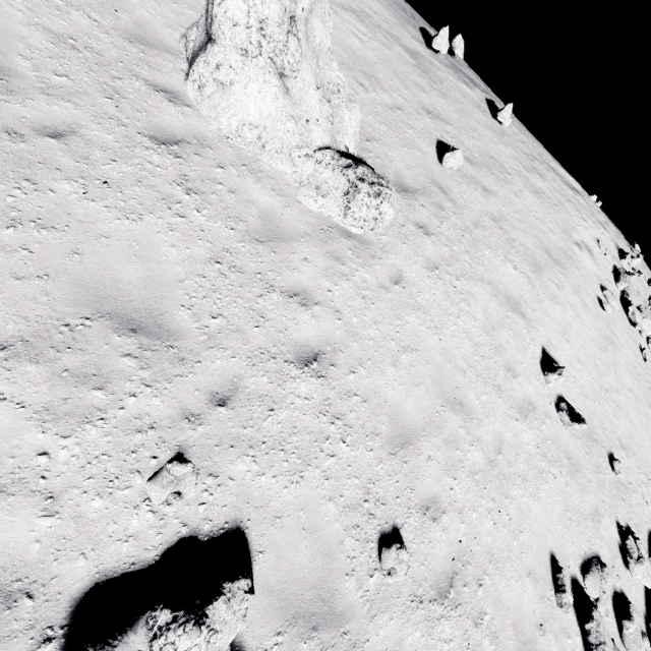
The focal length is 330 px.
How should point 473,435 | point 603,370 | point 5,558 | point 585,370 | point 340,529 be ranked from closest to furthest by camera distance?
point 5,558, point 340,529, point 473,435, point 585,370, point 603,370

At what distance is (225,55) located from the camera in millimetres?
5281

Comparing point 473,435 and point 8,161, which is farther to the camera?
point 473,435

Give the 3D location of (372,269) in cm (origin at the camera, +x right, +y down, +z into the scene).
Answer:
(97, -115, 664)

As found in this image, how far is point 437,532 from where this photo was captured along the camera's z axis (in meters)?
5.32

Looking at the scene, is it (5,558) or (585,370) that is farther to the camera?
(585,370)

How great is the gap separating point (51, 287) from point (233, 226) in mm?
2539

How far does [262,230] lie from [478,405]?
5645 mm

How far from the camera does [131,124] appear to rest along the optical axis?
4965 mm

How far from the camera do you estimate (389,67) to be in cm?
1019

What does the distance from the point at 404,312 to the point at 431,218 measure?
330cm

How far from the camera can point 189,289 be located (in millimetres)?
4469

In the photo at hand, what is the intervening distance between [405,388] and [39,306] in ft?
17.6

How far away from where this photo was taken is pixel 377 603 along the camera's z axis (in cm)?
438

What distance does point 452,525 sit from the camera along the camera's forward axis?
5.54 meters

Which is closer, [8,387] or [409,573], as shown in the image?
[8,387]

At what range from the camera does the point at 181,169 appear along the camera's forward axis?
5.12m

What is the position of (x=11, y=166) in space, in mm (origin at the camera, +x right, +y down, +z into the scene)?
(-3732, -1893, 3871)

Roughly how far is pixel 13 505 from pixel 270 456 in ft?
8.07

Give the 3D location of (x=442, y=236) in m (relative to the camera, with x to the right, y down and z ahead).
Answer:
(3.05, -2.31, 8.45)

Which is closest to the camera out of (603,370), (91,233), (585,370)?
(91,233)

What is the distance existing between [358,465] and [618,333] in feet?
46.4

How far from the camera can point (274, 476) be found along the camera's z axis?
4184 mm
